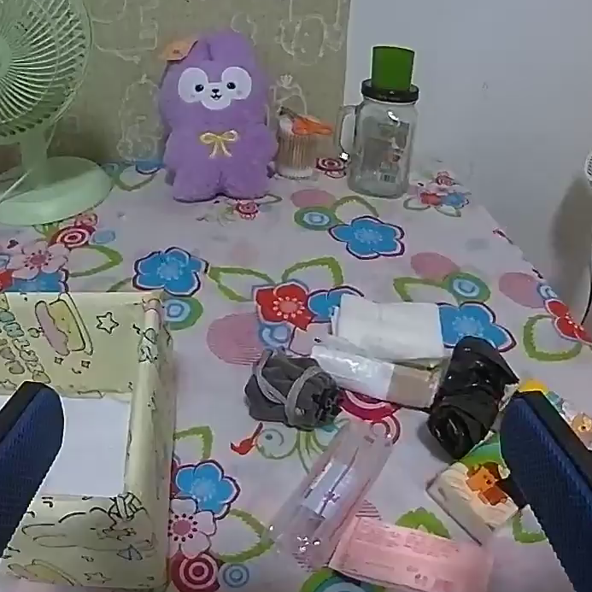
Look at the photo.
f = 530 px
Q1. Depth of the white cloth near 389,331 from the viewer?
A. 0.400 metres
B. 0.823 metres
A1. A

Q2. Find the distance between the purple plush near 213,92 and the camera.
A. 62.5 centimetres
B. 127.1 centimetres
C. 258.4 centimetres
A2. A

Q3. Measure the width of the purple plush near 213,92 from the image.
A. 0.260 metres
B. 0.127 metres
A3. B

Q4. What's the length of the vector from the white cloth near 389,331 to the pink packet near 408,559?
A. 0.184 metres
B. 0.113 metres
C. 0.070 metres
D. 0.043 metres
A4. A

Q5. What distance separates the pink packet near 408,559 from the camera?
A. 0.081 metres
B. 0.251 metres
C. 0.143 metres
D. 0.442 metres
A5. B

